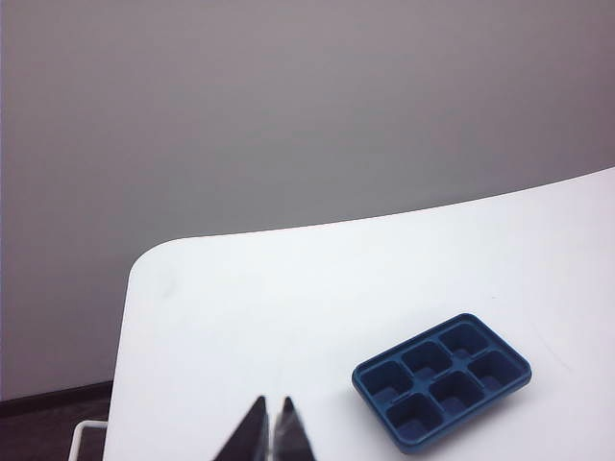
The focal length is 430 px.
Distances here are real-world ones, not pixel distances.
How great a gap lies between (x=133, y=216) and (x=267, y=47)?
0.388 m

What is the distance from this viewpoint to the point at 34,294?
0.865 meters

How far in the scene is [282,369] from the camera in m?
0.313

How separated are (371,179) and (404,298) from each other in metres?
0.523

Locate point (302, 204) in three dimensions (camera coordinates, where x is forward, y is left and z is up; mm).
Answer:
(865, 27, 55)

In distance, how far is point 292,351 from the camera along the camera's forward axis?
325 millimetres

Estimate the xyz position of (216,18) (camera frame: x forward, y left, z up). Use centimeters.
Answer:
(64.1, 14.5, 31.2)

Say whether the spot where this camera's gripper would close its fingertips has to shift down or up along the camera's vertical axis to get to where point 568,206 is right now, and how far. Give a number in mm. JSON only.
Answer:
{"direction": "up", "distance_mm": 66}

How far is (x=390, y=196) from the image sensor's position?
0.905 meters

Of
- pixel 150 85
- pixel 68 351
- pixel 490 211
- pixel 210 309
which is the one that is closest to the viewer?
pixel 210 309

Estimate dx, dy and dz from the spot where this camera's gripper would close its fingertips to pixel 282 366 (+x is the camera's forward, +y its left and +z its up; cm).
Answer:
(21.9, 1.5, -5.9)

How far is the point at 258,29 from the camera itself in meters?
0.661

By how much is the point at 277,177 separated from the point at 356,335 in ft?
1.715

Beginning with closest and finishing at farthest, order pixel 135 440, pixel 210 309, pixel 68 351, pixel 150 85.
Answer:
pixel 135 440
pixel 210 309
pixel 150 85
pixel 68 351

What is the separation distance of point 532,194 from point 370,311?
272 millimetres

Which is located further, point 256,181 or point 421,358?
point 256,181

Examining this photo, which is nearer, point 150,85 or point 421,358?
point 421,358

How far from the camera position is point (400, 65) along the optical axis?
0.743 metres

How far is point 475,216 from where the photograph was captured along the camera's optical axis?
18.57 inches

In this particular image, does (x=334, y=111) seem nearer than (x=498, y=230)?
No

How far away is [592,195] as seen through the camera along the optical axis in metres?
0.493

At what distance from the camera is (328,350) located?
32.6cm

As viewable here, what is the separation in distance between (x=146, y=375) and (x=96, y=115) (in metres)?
0.520

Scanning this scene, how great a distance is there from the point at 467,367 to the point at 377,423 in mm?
72

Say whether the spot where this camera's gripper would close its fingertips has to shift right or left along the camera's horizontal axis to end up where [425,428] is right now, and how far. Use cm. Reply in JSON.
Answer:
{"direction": "right", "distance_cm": 7.9}

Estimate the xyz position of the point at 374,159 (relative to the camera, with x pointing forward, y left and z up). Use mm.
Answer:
(840, -113, 139)

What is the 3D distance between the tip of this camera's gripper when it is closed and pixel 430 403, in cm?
21.3
